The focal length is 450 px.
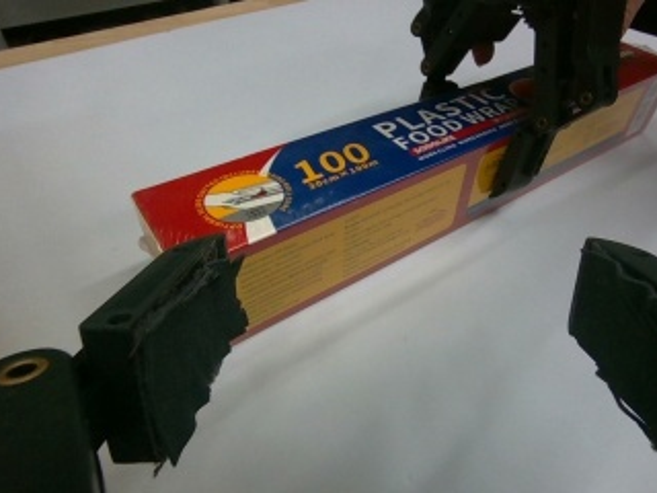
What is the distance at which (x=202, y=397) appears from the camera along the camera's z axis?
8.5 cm

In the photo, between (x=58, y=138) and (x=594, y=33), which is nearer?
(x=594, y=33)

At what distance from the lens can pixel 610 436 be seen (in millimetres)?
162

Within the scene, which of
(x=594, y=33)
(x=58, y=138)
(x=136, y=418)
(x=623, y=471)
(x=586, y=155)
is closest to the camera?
(x=136, y=418)

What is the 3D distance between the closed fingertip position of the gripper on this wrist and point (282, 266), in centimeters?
7.7

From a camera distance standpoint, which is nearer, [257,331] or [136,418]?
[136,418]

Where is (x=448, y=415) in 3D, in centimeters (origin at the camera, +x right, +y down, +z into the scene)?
(4.7, 6.6, 17.0)

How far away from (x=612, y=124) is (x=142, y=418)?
31.1 centimetres

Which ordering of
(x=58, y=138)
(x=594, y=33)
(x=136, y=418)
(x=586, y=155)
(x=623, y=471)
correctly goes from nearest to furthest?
(x=136, y=418) < (x=623, y=471) < (x=594, y=33) < (x=586, y=155) < (x=58, y=138)

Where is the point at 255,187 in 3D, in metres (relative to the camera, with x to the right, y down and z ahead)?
(-0.029, -0.023, 0.182)

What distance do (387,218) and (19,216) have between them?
200mm

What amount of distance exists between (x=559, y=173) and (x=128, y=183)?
10.46 inches

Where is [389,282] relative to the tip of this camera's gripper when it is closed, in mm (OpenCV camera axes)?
(12, 10, 105)

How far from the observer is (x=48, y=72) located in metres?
0.374

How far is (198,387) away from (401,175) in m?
0.131

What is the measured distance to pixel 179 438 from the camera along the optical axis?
0.076m

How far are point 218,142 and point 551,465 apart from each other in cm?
25.9

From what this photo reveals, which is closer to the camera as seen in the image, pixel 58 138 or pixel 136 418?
pixel 136 418

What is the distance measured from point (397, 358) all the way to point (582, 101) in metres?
0.138

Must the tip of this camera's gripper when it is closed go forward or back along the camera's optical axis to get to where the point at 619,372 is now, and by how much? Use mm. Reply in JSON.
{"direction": "back", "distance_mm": 34}

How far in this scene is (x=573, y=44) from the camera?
0.180 m

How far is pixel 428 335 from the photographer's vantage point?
0.195 meters

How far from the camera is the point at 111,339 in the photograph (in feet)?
0.221

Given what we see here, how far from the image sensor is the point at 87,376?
0.070 metres

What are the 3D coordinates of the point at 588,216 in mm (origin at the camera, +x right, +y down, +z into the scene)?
(153, -17, 250)

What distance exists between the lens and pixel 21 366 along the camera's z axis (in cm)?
6.9

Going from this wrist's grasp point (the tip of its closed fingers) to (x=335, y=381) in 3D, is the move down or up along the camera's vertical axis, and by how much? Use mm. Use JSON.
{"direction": "down", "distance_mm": 47}
